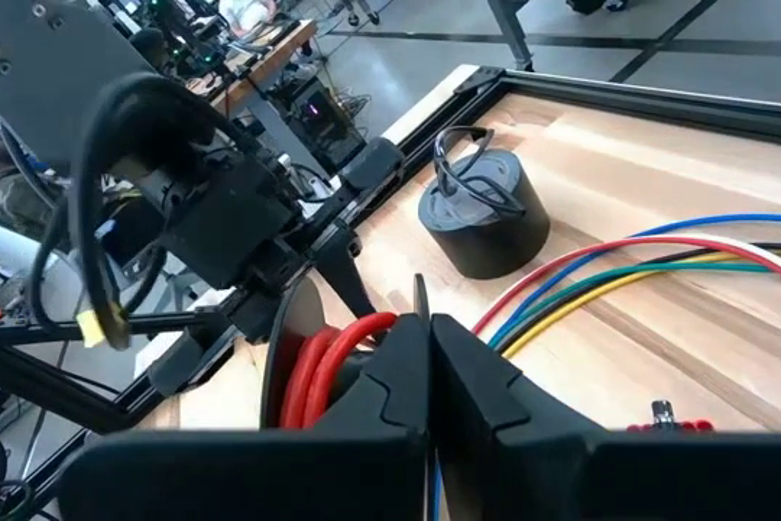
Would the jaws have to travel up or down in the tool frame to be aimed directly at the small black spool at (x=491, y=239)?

down

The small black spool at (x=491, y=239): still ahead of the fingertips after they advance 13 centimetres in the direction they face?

yes

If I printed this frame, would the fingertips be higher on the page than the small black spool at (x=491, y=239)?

no

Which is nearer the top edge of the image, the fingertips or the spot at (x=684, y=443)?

the fingertips

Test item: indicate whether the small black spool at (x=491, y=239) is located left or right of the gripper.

right

